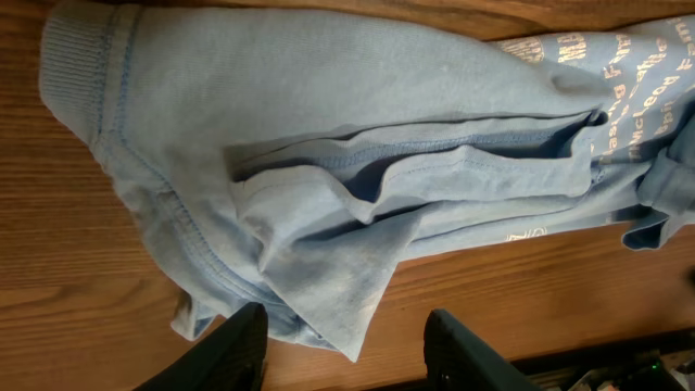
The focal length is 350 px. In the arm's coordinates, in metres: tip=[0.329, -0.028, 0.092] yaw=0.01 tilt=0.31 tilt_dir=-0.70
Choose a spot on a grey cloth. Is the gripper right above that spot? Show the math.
Grey cloth: pixel (327, 146)
Going straight down, the gripper lands at: (308, 176)
Error right in the picture ≈ 0.010 m
Error up in the picture ≈ 0.007 m
Picture right, in the arm's axes = (cos(yaw), sin(yaw)) = (cos(0.01), sin(0.01)) = (1.000, 0.010)
Picture up, in the arm's axes = (-sin(yaw), cos(yaw)) = (-0.010, 1.000)
Move = error right · picture right + error up · picture up = 0.010 · (1.000, 0.010) + 0.007 · (-0.010, 1.000) = (0.010, 0.007) m
Goal = tip + move = (0.329, -0.028) + (0.010, 0.007) = (0.339, -0.021) m
Distance to move = √(0.010² + 0.007²) = 0.012 m
Lined up (within 0.02 m)? 0.012 < 0.02, so yes
